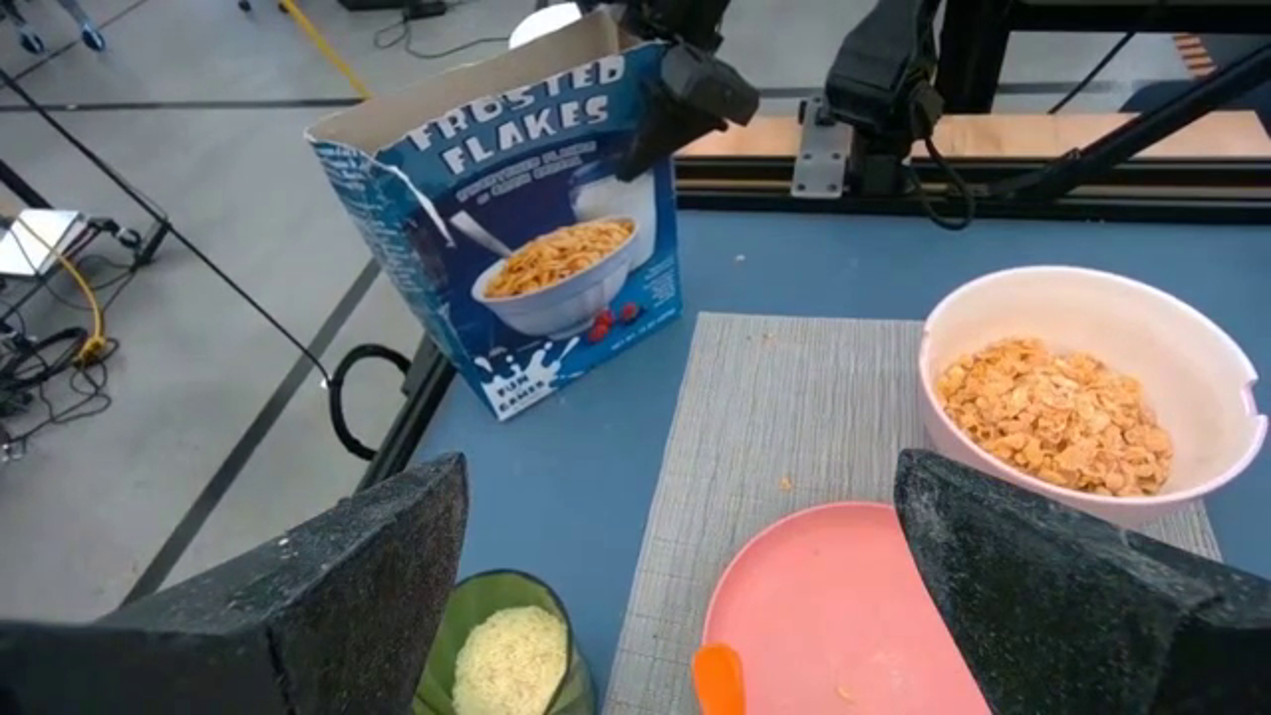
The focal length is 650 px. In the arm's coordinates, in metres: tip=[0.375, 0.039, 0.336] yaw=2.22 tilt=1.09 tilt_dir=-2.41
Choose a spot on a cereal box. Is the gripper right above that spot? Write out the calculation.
Cereal box: at (519, 237)
Where the gripper would land: below the picture
Gap right in the picture ~ -0.124 m
Gap up in the picture ~ 0.308 m
Picture right, in the arm's axes = (cos(yaw), sin(yaw)) = (cos(2.22), sin(2.22)) = (-0.605, 0.797)
Picture up, in the arm's axes = (-sin(yaw), cos(yaw)) = (-0.797, -0.605)
Move = gap right * picture right + gap up * picture up = -0.124 * (-0.605, 0.797) + 0.308 * (-0.797, -0.605) = (-0.170, -0.285) m
Target = tip + move = (0.375, 0.039) + (-0.170, -0.285) = (0.205, -0.246) m
Distance to move = sqrt((-0.170)**2 + (-0.285)**2) = 0.332 m
Lined up (within 0.02 m)? 0.332 >= 0.02, so no
